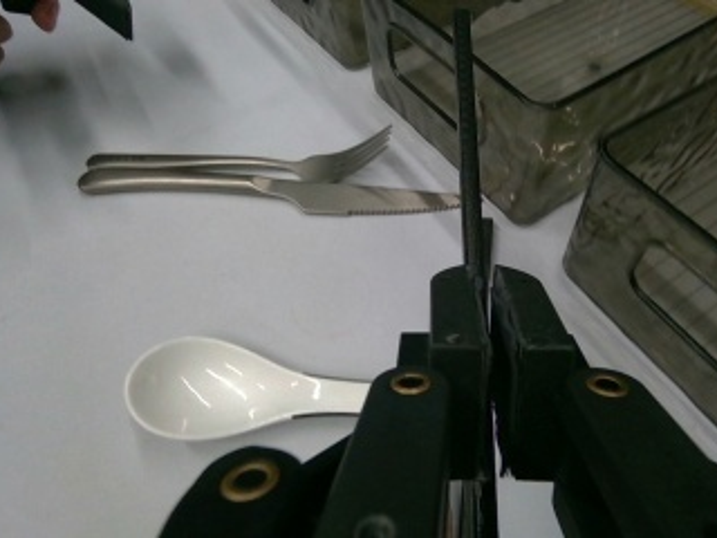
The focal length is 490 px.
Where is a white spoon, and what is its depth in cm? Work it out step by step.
Location: (209, 391)
Edge pixels: (247, 350), (247, 431)
Apparent size = 431 − 350 = 81 px
Real size ≈ 3.3 cm
Distance from the camera = focal length × real size ÷ apparent size = 490 × 3.3 ÷ 81 = 20.0 cm
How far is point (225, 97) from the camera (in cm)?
32.7
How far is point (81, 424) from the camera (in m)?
0.21
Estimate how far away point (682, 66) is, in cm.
22.8
